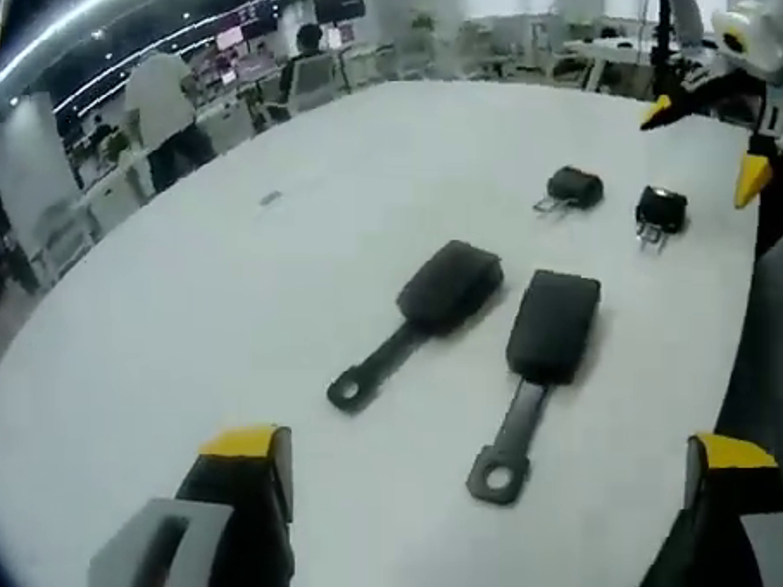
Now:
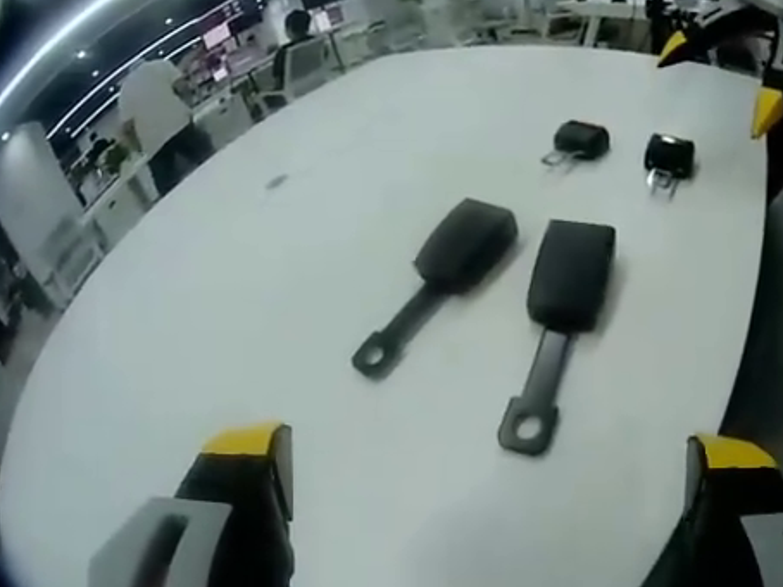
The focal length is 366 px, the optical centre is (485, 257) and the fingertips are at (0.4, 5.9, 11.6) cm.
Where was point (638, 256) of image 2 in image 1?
[622, 308]
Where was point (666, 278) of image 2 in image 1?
[650, 333]
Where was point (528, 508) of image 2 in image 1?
[496, 555]
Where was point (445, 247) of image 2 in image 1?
[429, 288]
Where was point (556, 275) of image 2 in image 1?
[538, 327]
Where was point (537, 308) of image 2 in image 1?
[516, 359]
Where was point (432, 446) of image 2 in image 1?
[403, 487]
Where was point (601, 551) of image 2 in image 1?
out of view
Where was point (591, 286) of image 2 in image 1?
[573, 340]
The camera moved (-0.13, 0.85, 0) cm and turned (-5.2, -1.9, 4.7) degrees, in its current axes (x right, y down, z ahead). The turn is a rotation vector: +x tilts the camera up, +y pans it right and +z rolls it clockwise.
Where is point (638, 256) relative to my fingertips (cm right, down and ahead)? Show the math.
Same point in image 1: (622, 308)
Lens distortion: small
With the camera's turn undone = (622, 308) rotated by (5.2, 1.9, -4.7) degrees = (637, 263)
Disparity in y = 263 − 256 = 7 px, too small to triangulate
Depth ≈ 26.0 cm
Right of the camera ≈ 11.6 cm
Down from the camera ≈ -0.1 cm
From the fingertips = (right, down, depth) − fingertips = (11.6, -0.1, 26.0) − (0.4, 5.9, 11.6) = (11.2, -6.0, 14.4) cm
Would closing now pinch that exact spot? no
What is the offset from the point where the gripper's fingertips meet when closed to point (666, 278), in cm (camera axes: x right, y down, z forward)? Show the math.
Same point in image 1: (650, 333)
Lens distortion: too large to triangulate
Depth ≈ 24.0 cm
Right of the camera ≈ 12.9 cm
Down from the camera ≈ 1.5 cm
From the fingertips = (right, down, depth) − fingertips = (12.9, 1.5, 24.0) − (0.4, 5.9, 11.6) = (12.5, -4.4, 12.4) cm
Would closing now pinch that exact spot? no
